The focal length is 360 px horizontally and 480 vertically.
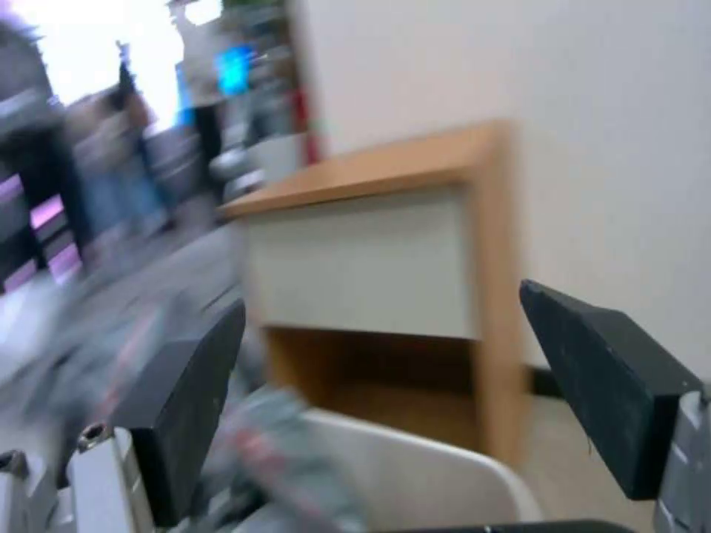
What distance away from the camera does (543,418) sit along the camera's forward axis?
28.14 inches

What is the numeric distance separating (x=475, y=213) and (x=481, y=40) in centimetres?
35.7

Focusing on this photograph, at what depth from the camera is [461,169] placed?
0.388 meters

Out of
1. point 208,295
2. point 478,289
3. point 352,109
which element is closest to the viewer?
point 478,289

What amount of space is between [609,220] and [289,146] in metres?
0.927

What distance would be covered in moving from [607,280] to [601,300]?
31 mm

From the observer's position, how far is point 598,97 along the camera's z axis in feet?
1.911

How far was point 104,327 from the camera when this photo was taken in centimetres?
91.3

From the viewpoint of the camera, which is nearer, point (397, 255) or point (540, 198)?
point (397, 255)

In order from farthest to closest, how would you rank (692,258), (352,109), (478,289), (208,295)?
(208,295) → (352,109) → (692,258) → (478,289)

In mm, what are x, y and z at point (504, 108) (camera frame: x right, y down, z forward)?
(270, -216, 655)

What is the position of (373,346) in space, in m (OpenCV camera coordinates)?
(0.045, 0.157, 0.949)

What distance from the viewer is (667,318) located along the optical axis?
0.623m

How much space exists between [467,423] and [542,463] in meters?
0.136

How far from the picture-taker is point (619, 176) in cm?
59.9

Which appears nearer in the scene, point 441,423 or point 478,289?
point 478,289

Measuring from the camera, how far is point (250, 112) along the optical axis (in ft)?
7.017

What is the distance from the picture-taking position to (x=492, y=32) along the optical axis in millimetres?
630

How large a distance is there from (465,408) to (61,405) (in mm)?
884

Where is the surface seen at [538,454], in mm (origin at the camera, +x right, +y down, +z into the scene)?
(334, 259, 657)

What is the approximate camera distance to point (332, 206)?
0.489m

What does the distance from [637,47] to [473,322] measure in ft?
1.389

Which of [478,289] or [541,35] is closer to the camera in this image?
[478,289]
